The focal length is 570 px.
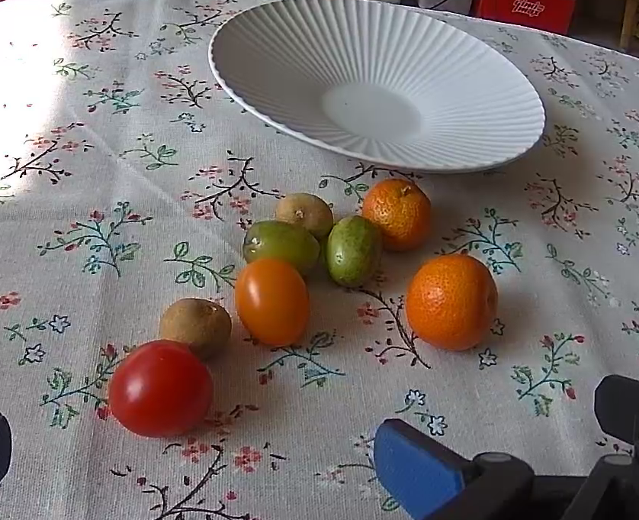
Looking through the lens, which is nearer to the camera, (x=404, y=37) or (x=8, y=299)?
(x=8, y=299)

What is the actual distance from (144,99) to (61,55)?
0.101 metres

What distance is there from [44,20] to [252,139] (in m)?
0.232

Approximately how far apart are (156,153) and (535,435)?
0.812ft

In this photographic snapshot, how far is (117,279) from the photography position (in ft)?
0.818

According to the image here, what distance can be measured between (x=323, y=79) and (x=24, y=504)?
311mm

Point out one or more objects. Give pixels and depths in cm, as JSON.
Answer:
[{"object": "smaller orange", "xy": [396, 214], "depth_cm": 27.2}, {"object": "oval orange tomato", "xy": [272, 300], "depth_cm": 22.6}, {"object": "wide white ribbed plate", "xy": [478, 88], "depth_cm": 37.0}, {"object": "floral tablecloth", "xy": [28, 195], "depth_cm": 27.7}, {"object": "large orange", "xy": [451, 301], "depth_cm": 22.9}, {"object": "red tomato", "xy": [162, 388], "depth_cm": 18.8}]

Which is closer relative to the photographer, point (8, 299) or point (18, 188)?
point (8, 299)

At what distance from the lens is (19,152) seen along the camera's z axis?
0.299 m

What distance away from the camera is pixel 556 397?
0.774ft

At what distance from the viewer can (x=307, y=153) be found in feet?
1.072

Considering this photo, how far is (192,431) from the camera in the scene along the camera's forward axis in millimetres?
205

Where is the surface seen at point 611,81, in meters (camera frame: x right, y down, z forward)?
(0.301, -0.176, 0.496)

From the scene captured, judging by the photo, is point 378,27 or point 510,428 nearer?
point 510,428

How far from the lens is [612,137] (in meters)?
0.415

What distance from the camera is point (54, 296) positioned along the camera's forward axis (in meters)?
0.236

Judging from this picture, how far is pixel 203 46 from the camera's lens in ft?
1.355

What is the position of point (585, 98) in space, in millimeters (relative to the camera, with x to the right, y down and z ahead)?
(243, -141, 454)
